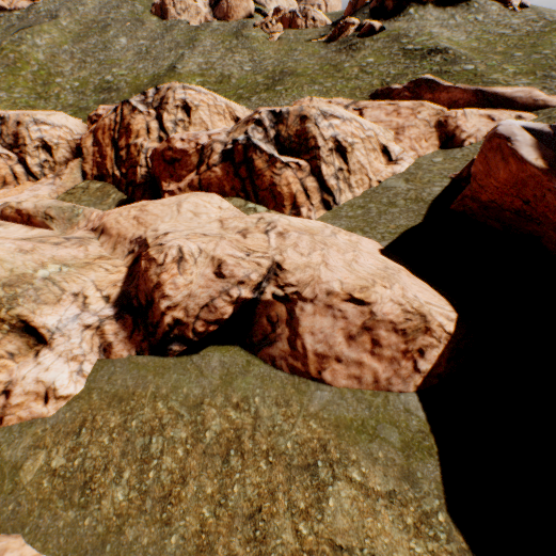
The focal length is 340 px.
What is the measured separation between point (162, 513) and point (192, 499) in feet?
3.13

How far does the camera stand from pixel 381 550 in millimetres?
9508

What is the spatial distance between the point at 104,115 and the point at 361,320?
3679cm

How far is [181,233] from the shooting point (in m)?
17.6

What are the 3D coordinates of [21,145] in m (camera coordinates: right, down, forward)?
(-25.99, -13.44, 33.61)

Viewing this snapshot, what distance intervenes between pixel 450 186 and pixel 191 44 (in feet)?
212

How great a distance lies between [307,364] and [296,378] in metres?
0.74

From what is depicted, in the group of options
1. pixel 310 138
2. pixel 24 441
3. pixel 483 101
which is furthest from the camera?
pixel 483 101

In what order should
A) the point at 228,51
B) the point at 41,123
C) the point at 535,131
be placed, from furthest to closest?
1. the point at 228,51
2. the point at 41,123
3. the point at 535,131

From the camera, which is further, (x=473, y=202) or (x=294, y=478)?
(x=473, y=202)

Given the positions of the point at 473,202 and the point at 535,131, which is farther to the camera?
the point at 473,202

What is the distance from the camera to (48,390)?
14.3 m

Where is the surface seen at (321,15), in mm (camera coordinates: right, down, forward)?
(9299, -56066, 70686)

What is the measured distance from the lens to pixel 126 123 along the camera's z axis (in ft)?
103

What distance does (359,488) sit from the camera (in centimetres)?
1068

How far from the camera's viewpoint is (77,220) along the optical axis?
25946mm

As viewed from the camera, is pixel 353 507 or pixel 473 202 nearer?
pixel 353 507

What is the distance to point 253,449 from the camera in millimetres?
12044

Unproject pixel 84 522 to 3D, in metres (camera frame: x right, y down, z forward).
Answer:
(-6.10, 7.68, 10.99)

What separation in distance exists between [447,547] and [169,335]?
462 inches

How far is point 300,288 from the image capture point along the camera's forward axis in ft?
47.8

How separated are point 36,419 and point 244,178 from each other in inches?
692

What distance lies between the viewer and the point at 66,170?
32.5 metres
